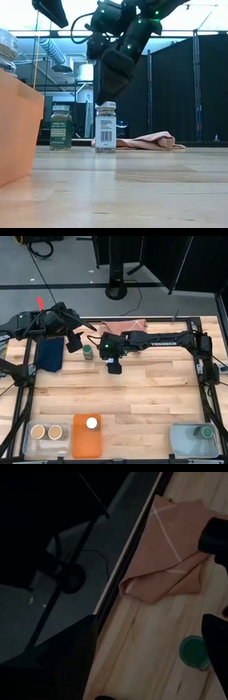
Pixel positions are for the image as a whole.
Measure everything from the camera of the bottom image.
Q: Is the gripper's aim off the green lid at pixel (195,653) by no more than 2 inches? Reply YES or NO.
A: NO.
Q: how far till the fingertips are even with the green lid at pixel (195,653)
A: 14.6 centimeters.
